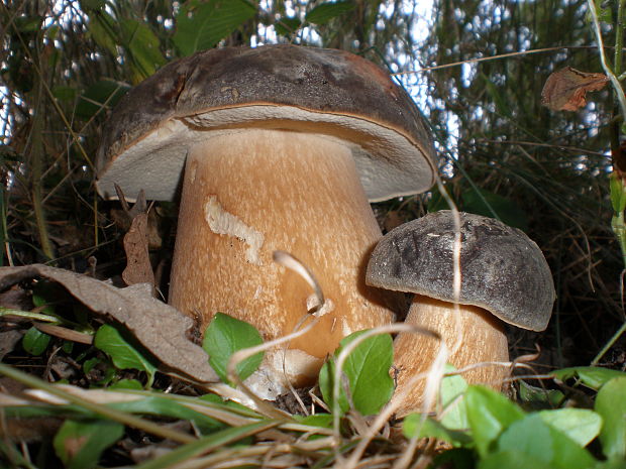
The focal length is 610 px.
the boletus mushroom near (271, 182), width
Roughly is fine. 12 centimeters wide.
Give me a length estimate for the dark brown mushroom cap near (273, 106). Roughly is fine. Maybe 12 centimeters.
